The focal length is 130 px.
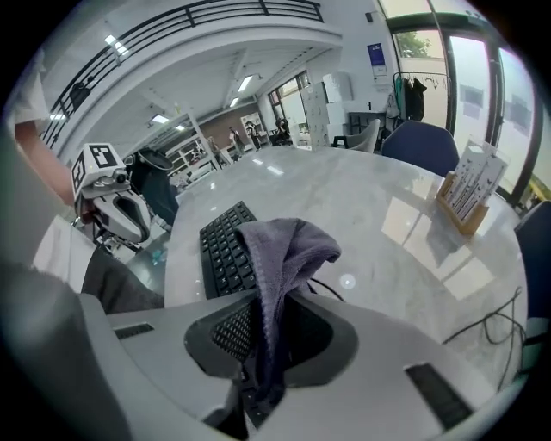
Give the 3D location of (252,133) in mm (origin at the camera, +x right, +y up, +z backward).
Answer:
(-967, 3838, -4719)

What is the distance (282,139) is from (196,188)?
506.0 cm

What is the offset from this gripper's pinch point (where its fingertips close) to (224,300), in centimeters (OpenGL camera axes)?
(-2.8, 0.1, 2.8)

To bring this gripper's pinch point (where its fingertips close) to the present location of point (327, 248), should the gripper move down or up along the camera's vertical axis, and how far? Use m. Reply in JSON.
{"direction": "up", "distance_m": 0.032}

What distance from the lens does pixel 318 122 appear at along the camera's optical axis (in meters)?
2.867

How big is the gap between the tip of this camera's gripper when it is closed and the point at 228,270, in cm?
8.7

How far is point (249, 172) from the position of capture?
512 mm

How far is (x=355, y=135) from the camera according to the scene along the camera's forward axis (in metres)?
0.871

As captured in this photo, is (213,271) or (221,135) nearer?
(213,271)

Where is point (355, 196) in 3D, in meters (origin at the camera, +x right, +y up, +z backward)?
(0.157, 0.055, -0.227)

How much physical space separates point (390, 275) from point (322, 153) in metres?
0.463

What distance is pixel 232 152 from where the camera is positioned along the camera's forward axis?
4.940 m

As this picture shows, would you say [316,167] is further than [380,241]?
Yes

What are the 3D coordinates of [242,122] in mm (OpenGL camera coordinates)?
(-1372, 4190, -4427)

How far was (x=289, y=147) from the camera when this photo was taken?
64.2cm

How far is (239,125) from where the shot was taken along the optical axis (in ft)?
14.641

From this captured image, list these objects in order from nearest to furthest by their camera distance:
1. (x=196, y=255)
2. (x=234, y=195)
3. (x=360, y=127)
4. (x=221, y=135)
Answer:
1. (x=196, y=255)
2. (x=234, y=195)
3. (x=360, y=127)
4. (x=221, y=135)

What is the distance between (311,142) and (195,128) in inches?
127.55

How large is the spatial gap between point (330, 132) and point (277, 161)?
132.36 inches

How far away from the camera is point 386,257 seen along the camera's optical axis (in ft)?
0.439

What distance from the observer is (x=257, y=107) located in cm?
417.7

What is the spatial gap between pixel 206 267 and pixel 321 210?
0.222 meters

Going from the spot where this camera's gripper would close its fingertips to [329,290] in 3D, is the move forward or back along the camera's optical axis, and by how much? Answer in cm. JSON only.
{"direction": "forward", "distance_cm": 2.6}

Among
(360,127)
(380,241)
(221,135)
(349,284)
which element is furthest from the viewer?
(221,135)

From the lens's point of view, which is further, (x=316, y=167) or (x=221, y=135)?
(x=221, y=135)

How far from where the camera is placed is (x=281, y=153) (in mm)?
590

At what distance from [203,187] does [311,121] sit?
390.4cm
